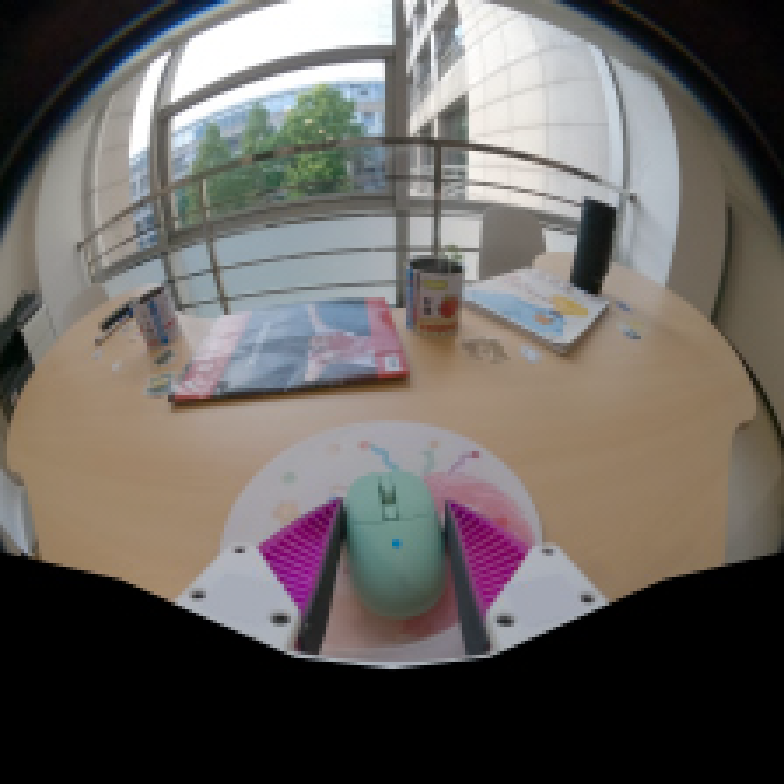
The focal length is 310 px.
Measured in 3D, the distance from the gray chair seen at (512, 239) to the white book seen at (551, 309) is 94.4 cm.
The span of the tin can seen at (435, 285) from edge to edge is 6.2 cm.
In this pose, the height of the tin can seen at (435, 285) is 8.4 cm.
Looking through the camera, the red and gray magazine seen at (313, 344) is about 35.9 cm away.
